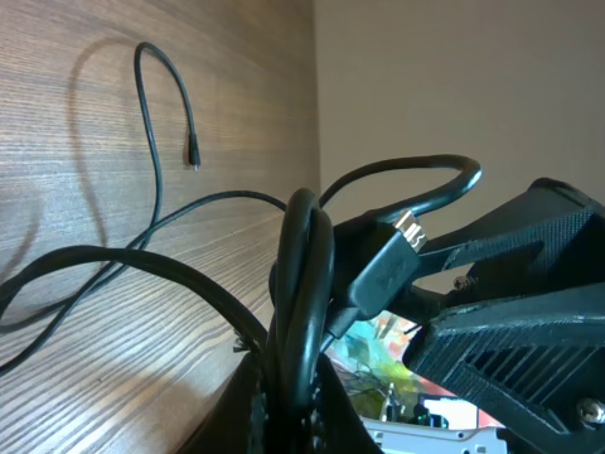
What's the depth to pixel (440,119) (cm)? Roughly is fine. 90
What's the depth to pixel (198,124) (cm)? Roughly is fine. 51
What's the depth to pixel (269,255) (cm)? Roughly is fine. 72
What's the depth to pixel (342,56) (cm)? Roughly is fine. 94
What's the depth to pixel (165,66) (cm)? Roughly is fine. 44
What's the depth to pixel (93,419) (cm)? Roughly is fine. 36
